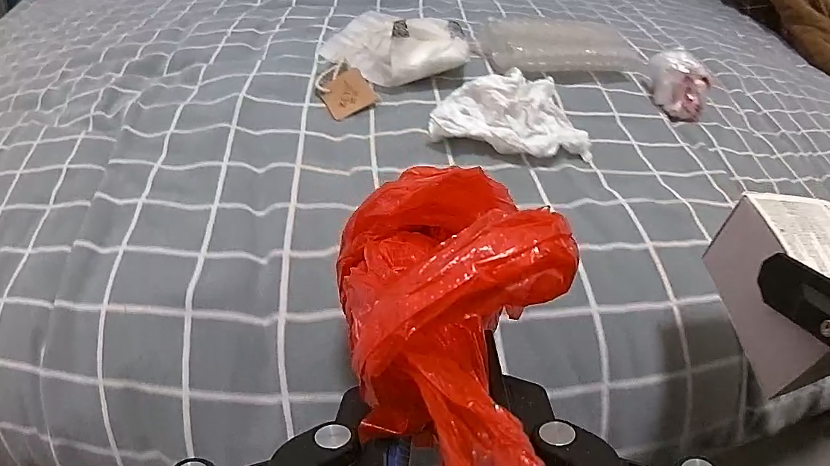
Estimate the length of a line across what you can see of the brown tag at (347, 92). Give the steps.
True size ~ 3.5 cm
Opposite edges: (326, 105), (367, 82)
Size in the image = sqrt((367 - 326)**2 + (105 - 82)**2) = 47 px
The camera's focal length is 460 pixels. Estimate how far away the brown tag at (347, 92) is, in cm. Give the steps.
Depth = focal length * true size / size in the image = 460 * 3.5 / 47 = 34.3 cm
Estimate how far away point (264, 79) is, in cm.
33.0
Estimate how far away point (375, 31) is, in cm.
34.3
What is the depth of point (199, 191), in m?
0.242
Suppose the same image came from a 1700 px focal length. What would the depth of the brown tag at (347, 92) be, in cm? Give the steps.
Depth = focal length * true size / size in the image = 1700 * 3.5 / 47 = 126.6 cm
